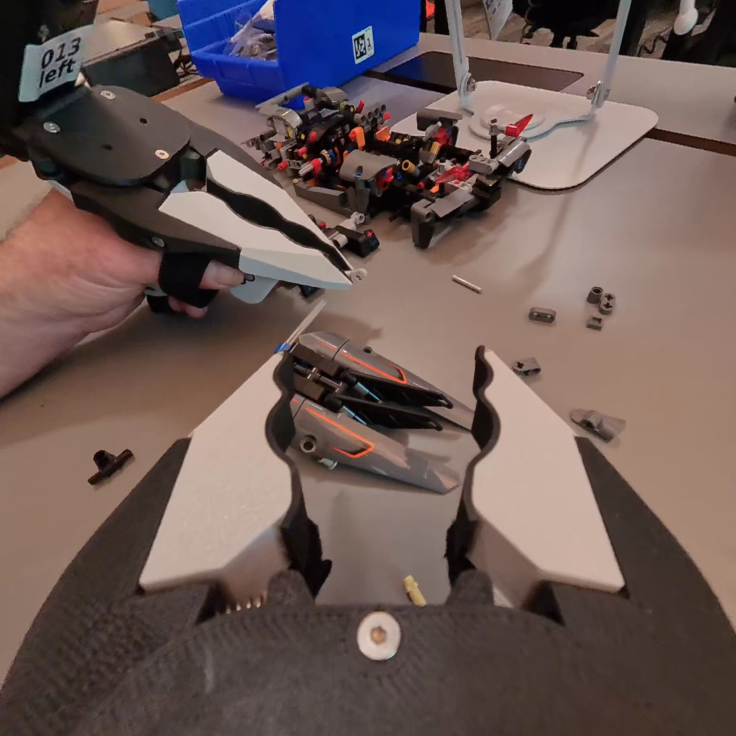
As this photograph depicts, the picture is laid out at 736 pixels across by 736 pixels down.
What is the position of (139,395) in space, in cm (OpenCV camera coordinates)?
(-14.9, 1.9, 24.2)

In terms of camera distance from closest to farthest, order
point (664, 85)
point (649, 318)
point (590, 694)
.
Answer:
point (590, 694) < point (649, 318) < point (664, 85)

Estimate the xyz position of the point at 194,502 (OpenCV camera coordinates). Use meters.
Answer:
(-0.035, 0.027, 0.073)

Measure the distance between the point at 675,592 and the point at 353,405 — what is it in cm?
14.0

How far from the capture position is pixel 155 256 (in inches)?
7.99

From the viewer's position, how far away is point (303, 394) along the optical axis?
0.187m

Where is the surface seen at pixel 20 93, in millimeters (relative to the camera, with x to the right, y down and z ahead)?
(-146, -115, 166)

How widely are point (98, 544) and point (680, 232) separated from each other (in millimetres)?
348

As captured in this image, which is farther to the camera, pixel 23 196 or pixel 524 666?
pixel 23 196

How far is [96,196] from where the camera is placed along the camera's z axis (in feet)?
0.572

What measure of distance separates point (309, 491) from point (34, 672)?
137mm

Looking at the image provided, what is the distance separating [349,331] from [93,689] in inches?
8.29

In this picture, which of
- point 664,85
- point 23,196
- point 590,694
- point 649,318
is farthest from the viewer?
point 23,196

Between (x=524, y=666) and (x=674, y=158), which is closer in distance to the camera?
(x=524, y=666)

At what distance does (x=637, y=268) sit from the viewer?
0.773 feet

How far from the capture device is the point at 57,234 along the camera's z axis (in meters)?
0.201

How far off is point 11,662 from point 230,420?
178mm

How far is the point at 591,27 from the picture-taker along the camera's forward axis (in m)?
1.756

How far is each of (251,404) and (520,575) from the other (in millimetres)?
75

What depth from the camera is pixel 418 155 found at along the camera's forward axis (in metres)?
0.309

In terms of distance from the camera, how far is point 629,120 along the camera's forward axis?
34.2cm

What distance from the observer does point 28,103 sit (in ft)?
0.570

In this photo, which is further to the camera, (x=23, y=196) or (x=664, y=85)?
(x=23, y=196)
